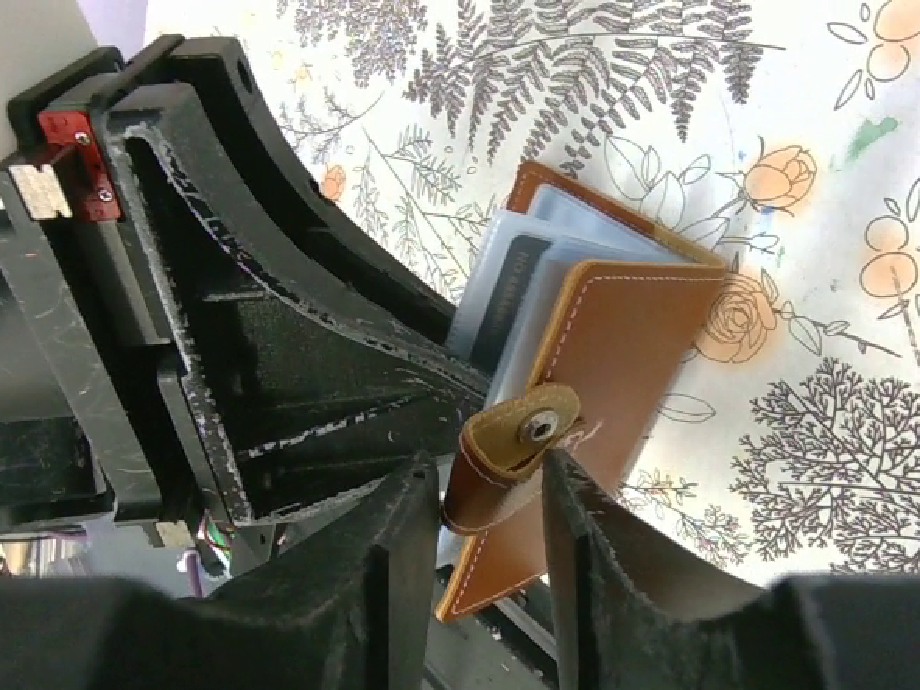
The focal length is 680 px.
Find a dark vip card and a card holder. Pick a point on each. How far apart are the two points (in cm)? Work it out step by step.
Dark vip card: at (526, 249), depth ≈ 16.4 cm
Card holder: at (631, 304), depth ≈ 15.7 cm
Difference in the image plane ≈ 2.8 cm
Depth difference = 16.4 − 15.7 = 0.7 cm
Straight-line distance = √(difference in the image plane² + depth difference²) = √(2.8² + 0.7²) = 2.9 cm
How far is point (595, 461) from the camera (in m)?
0.189
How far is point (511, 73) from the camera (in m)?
0.246
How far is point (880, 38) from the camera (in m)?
0.163
